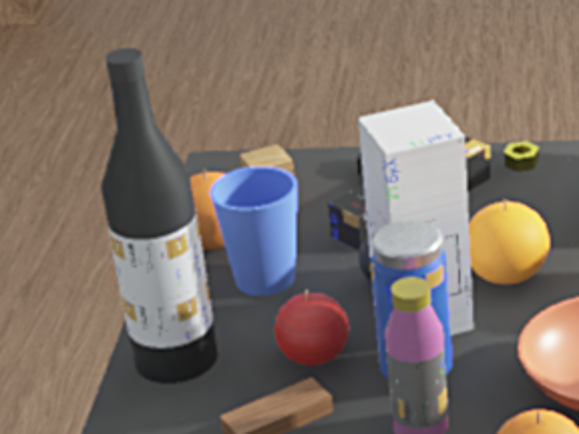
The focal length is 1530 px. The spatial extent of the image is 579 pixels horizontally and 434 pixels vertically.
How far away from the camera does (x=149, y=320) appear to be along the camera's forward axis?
4.346 feet

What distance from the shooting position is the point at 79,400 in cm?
288.0

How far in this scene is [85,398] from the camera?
288.3 cm

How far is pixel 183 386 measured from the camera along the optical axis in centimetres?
135.1

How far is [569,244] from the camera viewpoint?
148.9cm

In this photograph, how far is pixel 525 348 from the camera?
4.248 ft

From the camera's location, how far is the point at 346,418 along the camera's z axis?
128.8 cm

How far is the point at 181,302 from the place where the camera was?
1.319 m
